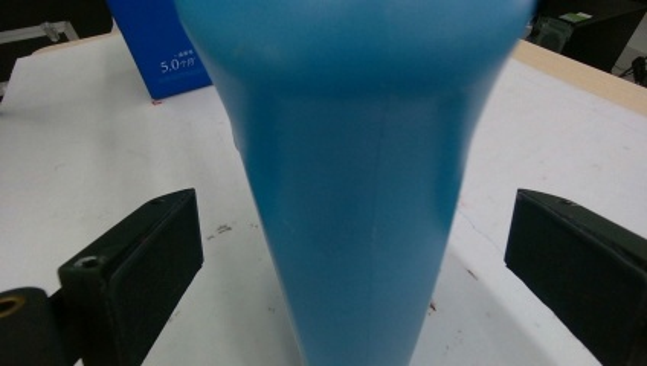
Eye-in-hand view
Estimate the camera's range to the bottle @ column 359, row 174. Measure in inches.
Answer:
1.8 inches.
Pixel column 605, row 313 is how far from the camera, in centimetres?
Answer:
6.7 centimetres.
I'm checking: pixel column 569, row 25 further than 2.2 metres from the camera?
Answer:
No.
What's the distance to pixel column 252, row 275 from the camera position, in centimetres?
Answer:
18.8 centimetres.
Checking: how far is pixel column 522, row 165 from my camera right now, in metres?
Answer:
0.238 metres.
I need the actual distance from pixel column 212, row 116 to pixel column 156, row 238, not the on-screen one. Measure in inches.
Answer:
9.9 inches.
